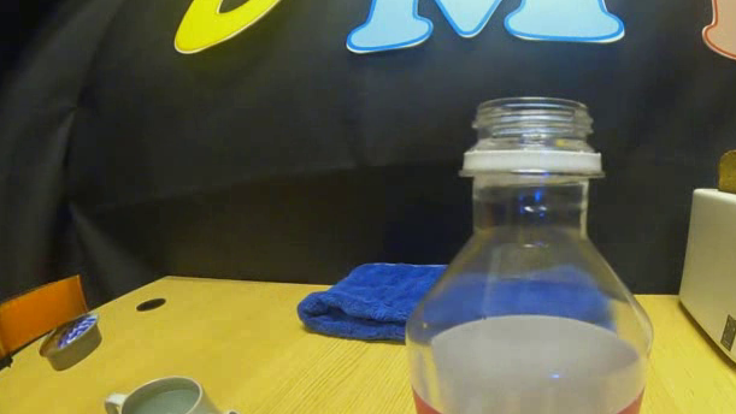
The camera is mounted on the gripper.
Q: depth of point (545, 195)
In centimeters, please. Roughly is fine. Spell it out.
A: seven centimetres
Q: What's the camera depth reading for point (487, 287), in centimeters? Roughly is fine. Spell it out.
A: seven centimetres
Q: Tell me if point (293, 101) is beyond 80 centimetres from the camera.
A: no
